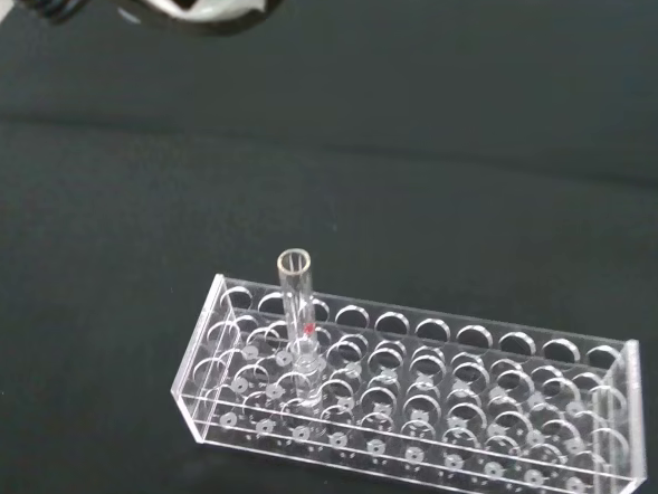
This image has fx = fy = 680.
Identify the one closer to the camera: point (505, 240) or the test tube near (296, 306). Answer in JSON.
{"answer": "test tube near (296, 306)"}

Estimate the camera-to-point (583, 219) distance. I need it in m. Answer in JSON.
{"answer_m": 0.534}

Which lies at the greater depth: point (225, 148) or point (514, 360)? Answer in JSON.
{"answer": "point (225, 148)"}

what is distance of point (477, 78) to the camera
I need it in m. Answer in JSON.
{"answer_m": 0.639}

